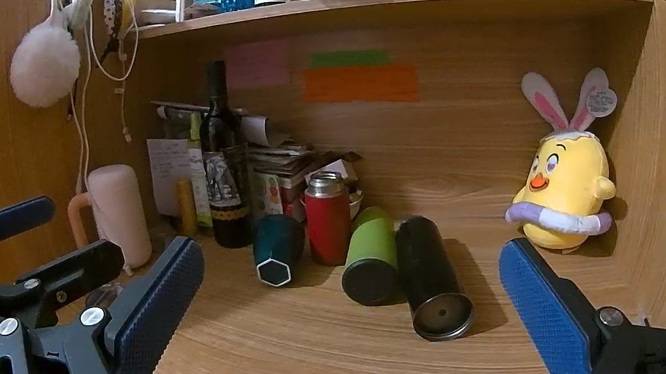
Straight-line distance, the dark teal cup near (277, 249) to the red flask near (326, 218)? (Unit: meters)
Just about 0.079 m.
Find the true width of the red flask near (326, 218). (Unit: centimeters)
About 6.0 cm.
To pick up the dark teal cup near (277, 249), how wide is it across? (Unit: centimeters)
Close to 6.7 cm.
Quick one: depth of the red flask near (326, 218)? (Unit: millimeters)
That's 459 mm.
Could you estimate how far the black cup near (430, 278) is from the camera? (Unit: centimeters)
Depth: 33.0 cm.
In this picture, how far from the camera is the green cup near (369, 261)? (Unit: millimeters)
It's roughly 369 mm from the lens.
